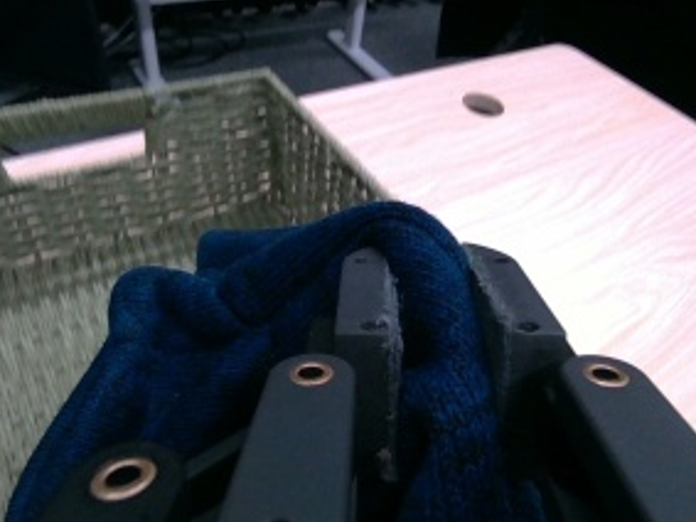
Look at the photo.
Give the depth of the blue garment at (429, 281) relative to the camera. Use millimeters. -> 97 mm.
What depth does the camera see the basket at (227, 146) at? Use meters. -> 0.382 m.
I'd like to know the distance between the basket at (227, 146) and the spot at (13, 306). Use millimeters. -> 170 mm.
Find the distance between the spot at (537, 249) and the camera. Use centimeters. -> 44.5 cm.
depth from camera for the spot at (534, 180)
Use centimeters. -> 51.3 cm.
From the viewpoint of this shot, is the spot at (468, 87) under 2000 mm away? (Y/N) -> Y.
